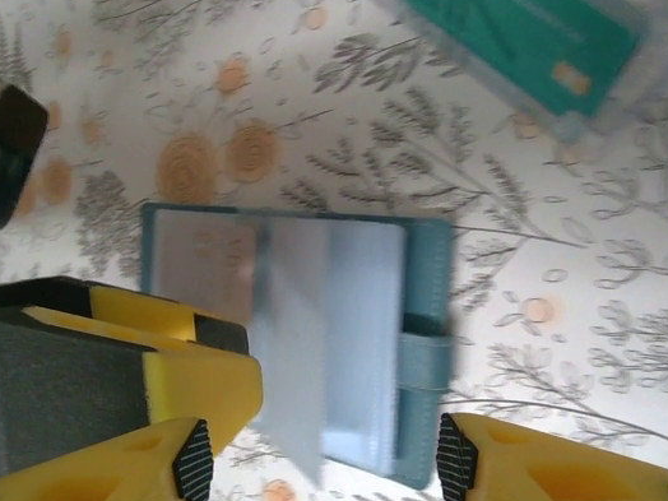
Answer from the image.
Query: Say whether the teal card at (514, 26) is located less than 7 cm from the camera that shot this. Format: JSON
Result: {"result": false}
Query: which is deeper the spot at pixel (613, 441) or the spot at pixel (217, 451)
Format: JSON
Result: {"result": "spot at pixel (613, 441)"}
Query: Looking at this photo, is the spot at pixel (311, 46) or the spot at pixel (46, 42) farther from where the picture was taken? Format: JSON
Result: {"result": "spot at pixel (46, 42)"}
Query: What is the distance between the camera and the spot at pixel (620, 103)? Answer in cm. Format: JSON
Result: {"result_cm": 16.2}
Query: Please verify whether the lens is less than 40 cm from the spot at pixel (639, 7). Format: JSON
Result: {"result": true}
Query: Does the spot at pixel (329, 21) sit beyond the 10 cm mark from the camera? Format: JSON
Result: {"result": true}
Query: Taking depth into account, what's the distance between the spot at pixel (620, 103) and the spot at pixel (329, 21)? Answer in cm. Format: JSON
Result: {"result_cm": 11.6}
